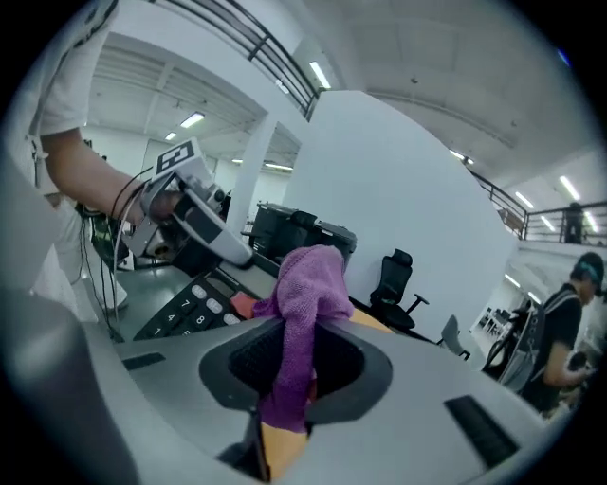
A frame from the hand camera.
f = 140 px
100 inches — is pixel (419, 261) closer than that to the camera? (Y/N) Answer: Y
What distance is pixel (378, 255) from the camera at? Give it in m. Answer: 1.915 metres
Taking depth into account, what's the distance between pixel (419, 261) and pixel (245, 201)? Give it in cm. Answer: 267.7 centimetres
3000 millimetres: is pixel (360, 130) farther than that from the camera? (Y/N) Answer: N
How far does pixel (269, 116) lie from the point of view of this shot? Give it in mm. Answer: 1619 millimetres
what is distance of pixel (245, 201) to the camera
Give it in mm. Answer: 2016 millimetres
